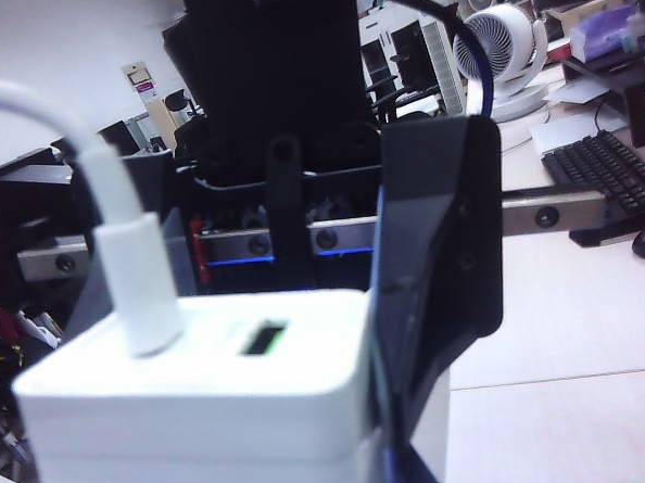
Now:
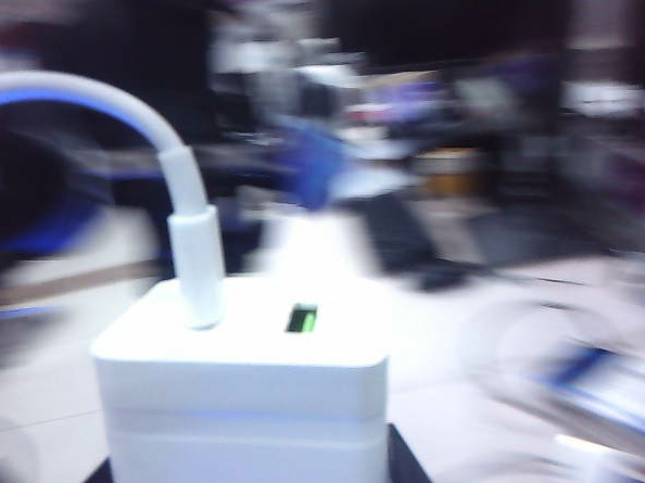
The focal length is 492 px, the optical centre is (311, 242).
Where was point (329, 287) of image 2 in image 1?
moved
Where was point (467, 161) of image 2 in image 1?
out of view
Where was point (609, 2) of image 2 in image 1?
out of view
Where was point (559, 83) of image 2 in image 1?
out of view
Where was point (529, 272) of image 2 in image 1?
out of view
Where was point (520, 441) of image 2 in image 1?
out of view
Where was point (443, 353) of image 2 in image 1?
out of view
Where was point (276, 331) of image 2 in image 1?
on the gripper
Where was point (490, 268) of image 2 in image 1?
out of view
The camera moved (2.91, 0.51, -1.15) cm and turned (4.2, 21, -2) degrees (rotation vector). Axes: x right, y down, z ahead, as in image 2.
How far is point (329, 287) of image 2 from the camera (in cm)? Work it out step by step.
In image 1: it moved, so can't triangulate
Estimated depth ~ 8.7 cm
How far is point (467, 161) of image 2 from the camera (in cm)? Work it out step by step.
In image 1: out of view, so can't triangulate
Estimated depth ~ 113.3 cm
